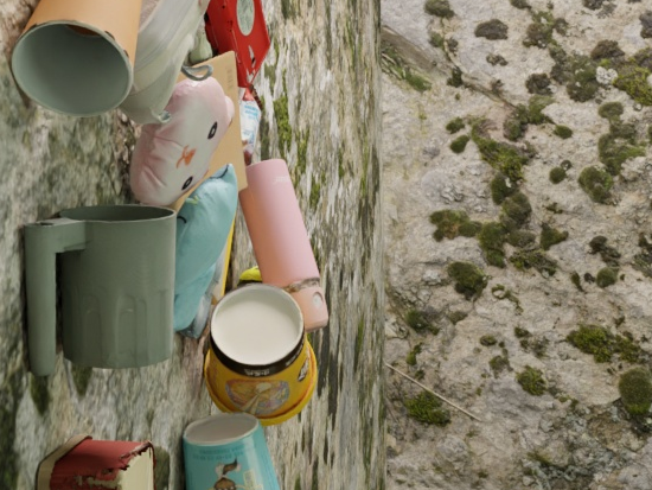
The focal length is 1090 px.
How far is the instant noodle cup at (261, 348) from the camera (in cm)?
111.2
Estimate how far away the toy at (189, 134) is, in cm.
94.6
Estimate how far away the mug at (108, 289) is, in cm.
75.5
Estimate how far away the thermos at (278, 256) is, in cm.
124.3
